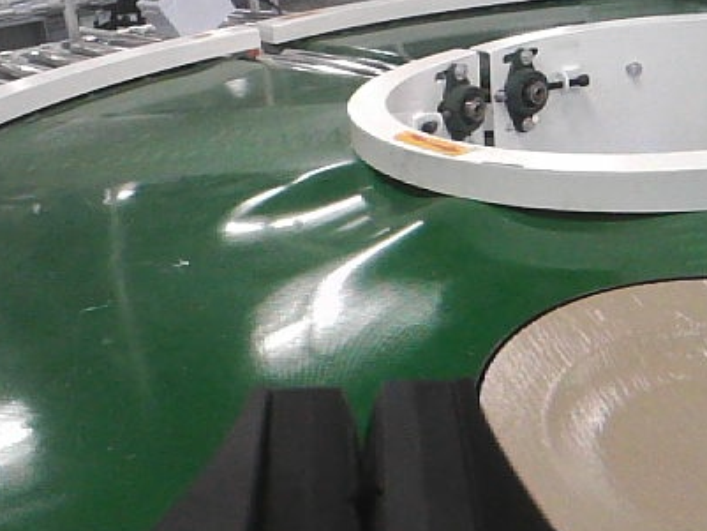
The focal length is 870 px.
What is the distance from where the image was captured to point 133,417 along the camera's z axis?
43.9 cm

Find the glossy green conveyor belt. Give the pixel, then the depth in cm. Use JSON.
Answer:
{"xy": [76, 374], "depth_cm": 48.8}

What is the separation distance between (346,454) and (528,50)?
103.2cm

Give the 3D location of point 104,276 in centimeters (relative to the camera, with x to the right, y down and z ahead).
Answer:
(-17.5, 0.7, 61.3)

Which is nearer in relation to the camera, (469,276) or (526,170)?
(469,276)

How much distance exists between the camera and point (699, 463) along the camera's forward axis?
336 millimetres

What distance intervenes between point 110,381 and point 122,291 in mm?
123

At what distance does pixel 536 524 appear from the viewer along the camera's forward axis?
0.302 feet

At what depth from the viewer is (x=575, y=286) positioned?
20.35 inches

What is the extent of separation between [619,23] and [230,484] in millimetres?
1107

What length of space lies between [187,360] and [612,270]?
259 mm

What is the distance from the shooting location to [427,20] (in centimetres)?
150.7

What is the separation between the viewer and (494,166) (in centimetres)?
64.3

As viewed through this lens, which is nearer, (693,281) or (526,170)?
(693,281)

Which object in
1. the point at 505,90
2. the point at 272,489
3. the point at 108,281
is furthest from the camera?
the point at 505,90

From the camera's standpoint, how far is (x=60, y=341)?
0.53 meters

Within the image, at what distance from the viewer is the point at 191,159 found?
86.7 cm

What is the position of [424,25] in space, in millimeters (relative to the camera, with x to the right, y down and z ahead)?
(121, -409, 1464)
